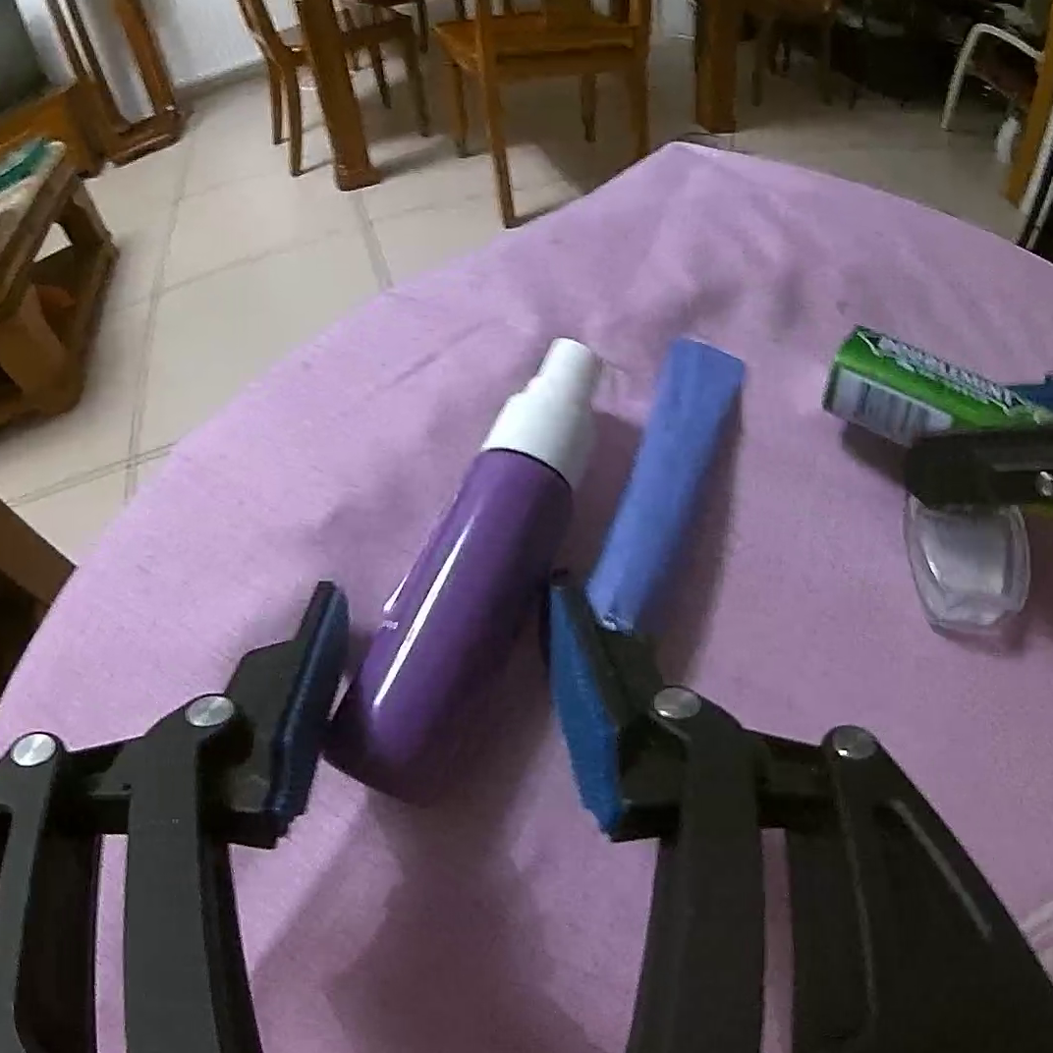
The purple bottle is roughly 2.0 cm across.
